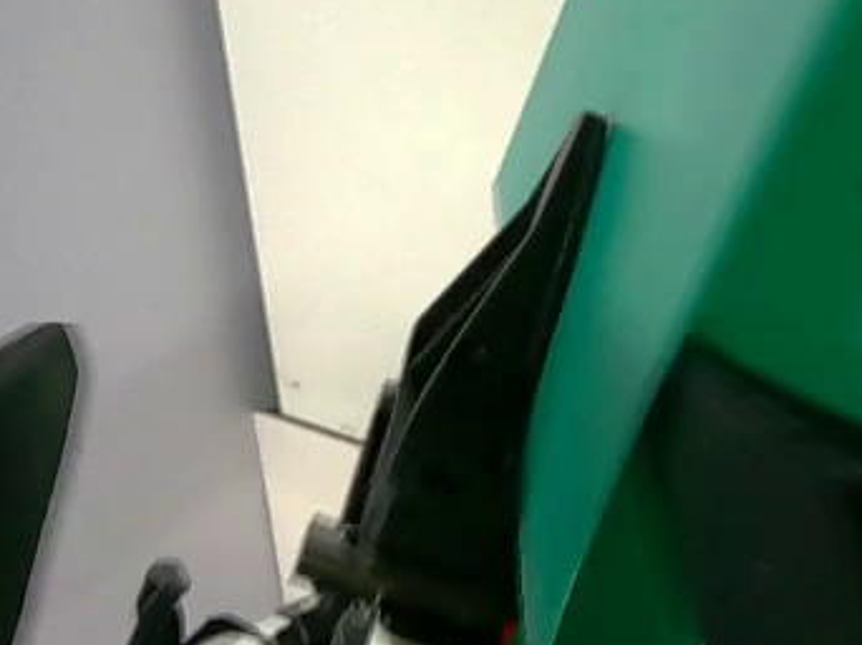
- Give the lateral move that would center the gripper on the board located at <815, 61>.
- To be in line with the board located at <815, 61>, the fingertips should slide 5 cm to the right.
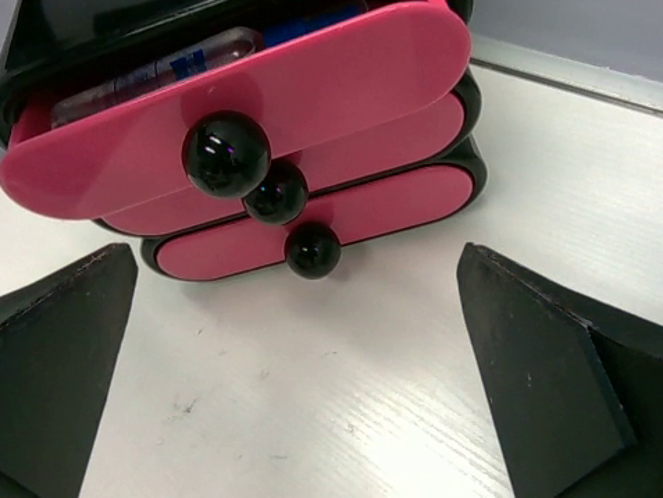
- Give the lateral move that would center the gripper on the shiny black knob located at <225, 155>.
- To be in line with the shiny black knob located at <225, 155>, the fingertips should slide 2 cm to the left.
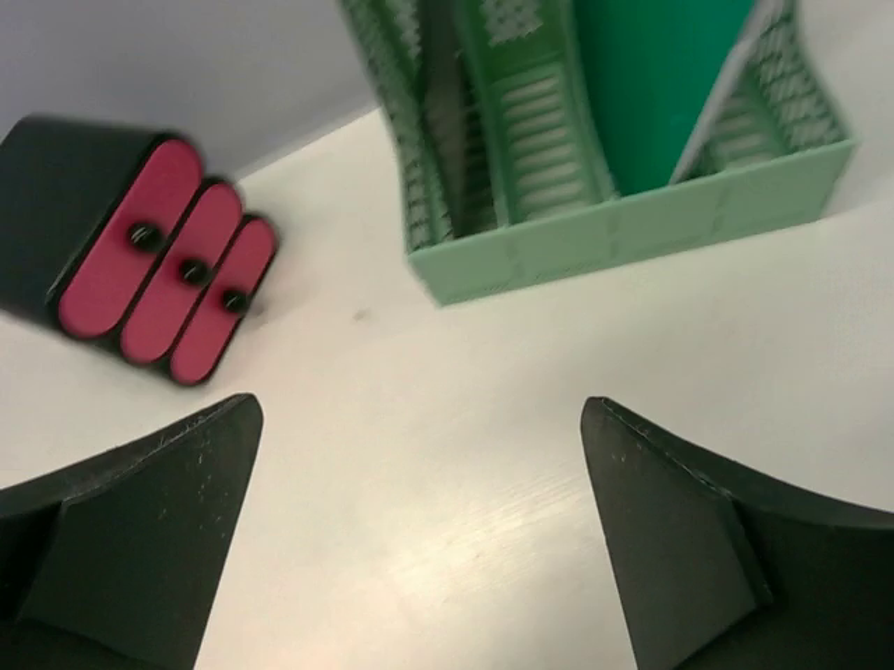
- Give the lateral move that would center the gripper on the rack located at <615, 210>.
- To be in line with the rack located at <615, 210>, the fingertips should slide 14 cm to the right.
